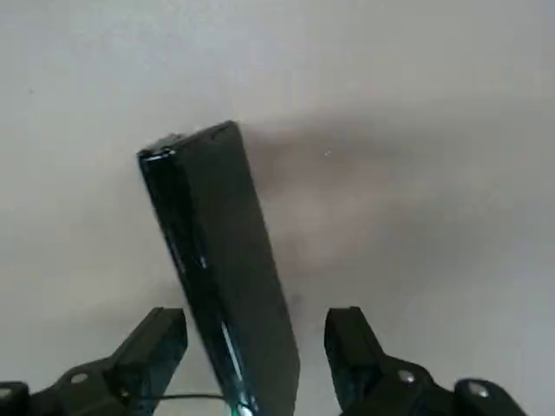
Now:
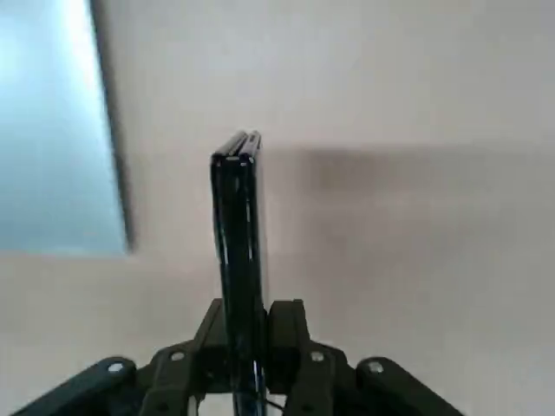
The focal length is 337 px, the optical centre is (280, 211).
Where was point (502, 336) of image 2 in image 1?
[391, 203]
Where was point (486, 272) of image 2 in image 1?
[330, 100]
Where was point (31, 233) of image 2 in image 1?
out of view
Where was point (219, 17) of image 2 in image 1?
out of view
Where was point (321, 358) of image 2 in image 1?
on the gripper
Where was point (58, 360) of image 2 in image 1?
out of view
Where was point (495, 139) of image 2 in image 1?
out of view
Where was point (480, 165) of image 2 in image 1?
out of view
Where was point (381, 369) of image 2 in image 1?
on the gripper
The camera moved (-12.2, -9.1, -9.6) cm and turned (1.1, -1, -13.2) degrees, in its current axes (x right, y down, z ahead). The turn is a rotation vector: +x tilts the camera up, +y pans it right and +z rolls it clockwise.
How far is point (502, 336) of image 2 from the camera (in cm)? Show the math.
Match in image 1: (391, 203)
Lens distortion: small
With the camera's turn undone = (391, 203) rotated by (-1.1, 1, 13.2) degrees = (396, 236)
Disparity in x = 396 − 502 = -106 px
Pixels from centre = 396 − 280 = 116 px
Depth = (focal length × move right − pixels from centre × move ahead) ÷ disparity = (337 × (-12.2) − 116 × (-9.6)) ÷ (-106) = (-4111.4 − (-1113.6)) ÷ (-106) = -2997.8 ÷ (-106) = 28.3 cm
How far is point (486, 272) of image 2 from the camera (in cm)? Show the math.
Match in image 1: (330, 100)
Lens distortion: small
With the camera's turn undone = (330, 100) rotated by (-1.1, 1, 13.2) degrees = (359, 122)
Disparity in y = 122 − 272 = -150 px
Pixels from centre = 122 − 211 = -89 px
Depth = (focal length × move down − pixels from centre × move ahead) ÷ disparity = (337 × (-9.1) − (-89) × (-9.6)) ÷ (-150) = (-3066.7 − 854.4) ÷ (-150) = -3921.1 ÷ (-150) = 26.1 cm
